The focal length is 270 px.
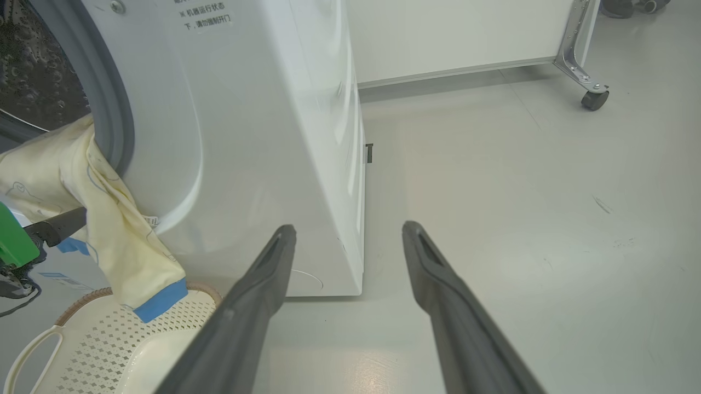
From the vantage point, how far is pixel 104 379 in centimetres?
40.2

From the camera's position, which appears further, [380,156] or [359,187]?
[380,156]

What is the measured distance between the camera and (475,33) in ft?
2.20

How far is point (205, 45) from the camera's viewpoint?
6.36 inches

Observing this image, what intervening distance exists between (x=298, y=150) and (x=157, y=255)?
259 millimetres

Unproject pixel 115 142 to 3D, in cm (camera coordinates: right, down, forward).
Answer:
(-21.9, -5.1, 24.2)

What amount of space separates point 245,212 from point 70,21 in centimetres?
19.5

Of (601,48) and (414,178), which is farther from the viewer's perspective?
(601,48)

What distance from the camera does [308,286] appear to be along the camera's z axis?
41.6 centimetres

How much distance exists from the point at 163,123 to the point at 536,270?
1.812 feet

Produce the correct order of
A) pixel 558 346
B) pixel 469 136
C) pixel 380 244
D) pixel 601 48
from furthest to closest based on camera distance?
pixel 601 48, pixel 469 136, pixel 380 244, pixel 558 346

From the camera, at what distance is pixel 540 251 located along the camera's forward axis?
460mm

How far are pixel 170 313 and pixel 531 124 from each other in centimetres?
88.1

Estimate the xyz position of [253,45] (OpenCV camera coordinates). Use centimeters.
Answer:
(-5.9, -9.2, 16.1)

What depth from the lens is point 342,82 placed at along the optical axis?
39.1 cm

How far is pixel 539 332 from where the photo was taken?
383mm

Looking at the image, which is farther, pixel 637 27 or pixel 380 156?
pixel 637 27

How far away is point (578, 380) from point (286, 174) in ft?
1.50

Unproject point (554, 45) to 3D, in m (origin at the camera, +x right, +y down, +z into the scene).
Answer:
(0.554, -0.412, 0.698)

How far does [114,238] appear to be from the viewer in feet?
0.94

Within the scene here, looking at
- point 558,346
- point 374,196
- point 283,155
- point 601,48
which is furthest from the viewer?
point 601,48

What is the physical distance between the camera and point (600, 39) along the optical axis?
892mm
